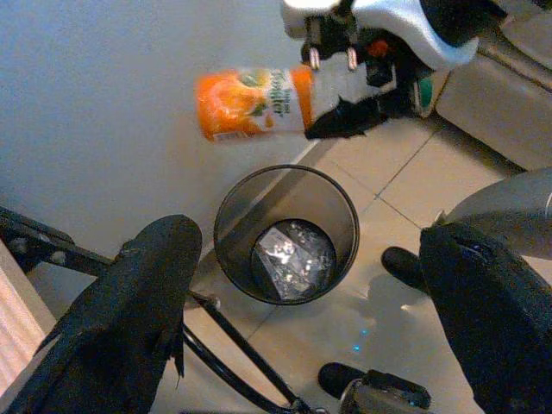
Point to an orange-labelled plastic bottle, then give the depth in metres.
(258,103), 0.259 metres

